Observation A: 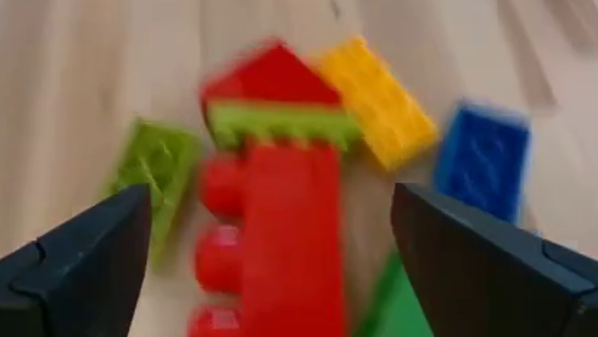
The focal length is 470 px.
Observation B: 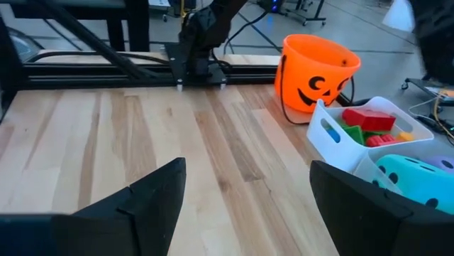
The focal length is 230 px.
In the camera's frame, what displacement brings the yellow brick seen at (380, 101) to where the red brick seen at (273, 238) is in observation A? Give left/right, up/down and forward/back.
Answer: 5.2cm to the left, then 5.5cm down, then 3.3cm back.
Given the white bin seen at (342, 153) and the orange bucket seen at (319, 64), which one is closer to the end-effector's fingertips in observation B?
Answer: The white bin.
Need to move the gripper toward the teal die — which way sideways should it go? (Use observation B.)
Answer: Right.
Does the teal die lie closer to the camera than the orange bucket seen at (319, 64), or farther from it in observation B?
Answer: Closer.
